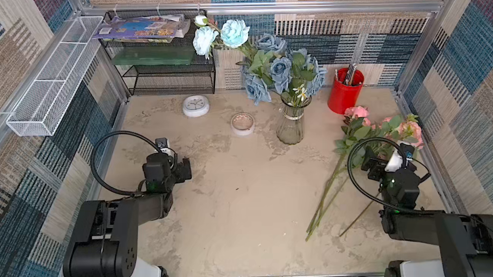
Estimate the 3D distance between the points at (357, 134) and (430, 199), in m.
0.30
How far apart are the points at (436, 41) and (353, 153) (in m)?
0.62
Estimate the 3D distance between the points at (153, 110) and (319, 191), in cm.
71.5
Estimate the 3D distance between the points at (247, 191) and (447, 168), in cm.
69.5
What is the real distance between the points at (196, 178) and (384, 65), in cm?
86.8
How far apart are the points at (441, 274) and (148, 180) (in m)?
0.65
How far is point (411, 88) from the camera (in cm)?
120.5
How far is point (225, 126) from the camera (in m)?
1.12
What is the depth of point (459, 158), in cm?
93.3
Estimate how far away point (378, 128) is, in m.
1.01
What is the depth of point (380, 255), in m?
0.82
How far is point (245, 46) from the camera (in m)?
0.75
